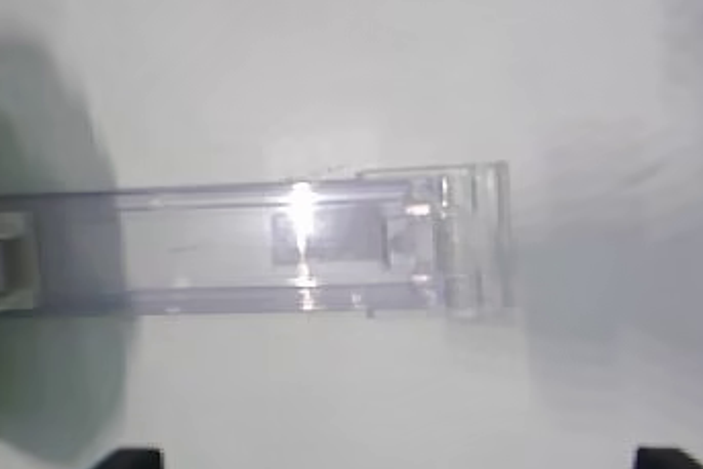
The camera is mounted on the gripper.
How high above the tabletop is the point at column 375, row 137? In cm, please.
0.0
